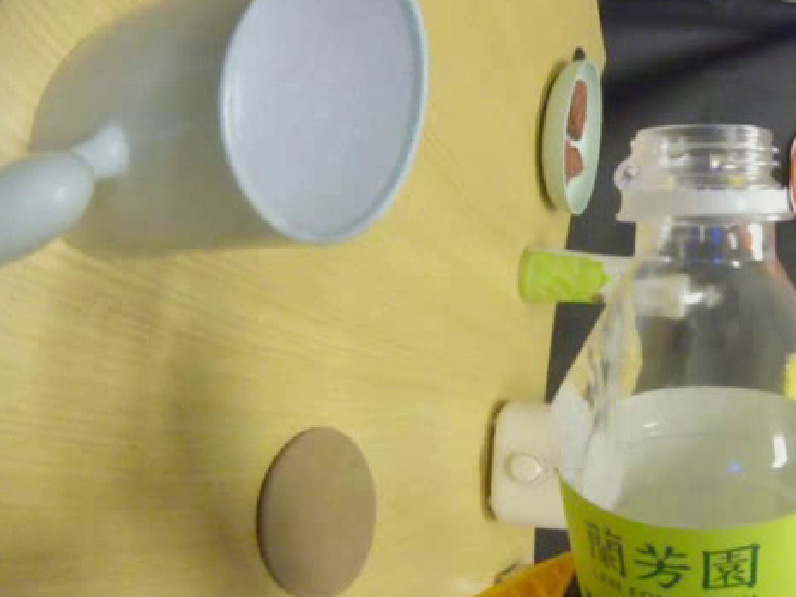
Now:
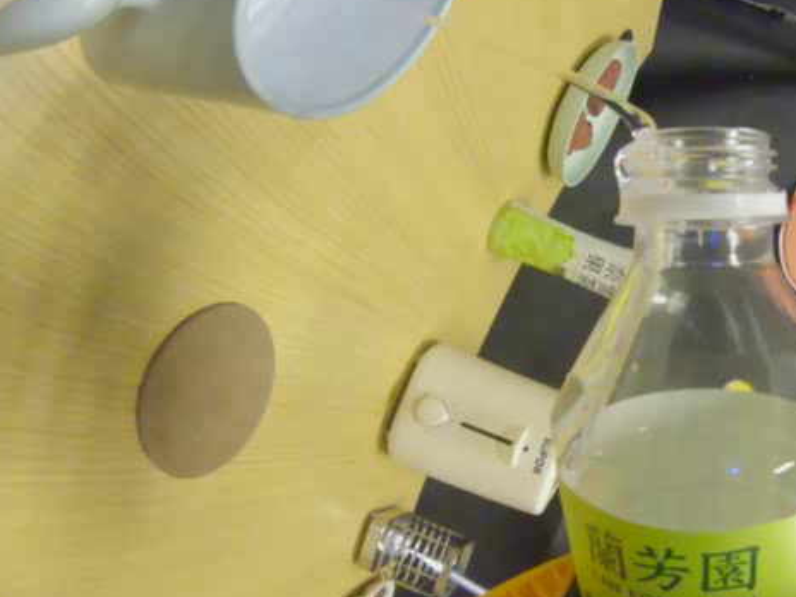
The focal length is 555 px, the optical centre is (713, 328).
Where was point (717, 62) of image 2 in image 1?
[674, 53]
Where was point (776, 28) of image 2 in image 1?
[715, 4]
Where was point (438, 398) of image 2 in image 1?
[525, 454]
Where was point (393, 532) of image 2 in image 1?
hidden
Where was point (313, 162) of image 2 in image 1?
[334, 269]
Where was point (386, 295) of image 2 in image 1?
[450, 370]
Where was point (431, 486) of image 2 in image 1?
[541, 535]
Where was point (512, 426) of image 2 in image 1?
hidden
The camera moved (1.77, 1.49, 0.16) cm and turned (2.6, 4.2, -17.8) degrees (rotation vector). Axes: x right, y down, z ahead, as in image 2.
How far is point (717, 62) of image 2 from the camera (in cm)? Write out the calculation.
Same point in image 1: (674, 53)
Lens distortion: too large to triangulate
Depth ≈ 89.2 cm
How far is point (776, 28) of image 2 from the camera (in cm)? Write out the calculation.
Same point in image 1: (715, 4)
Lens distortion: too large to triangulate
Depth ≈ 91.3 cm
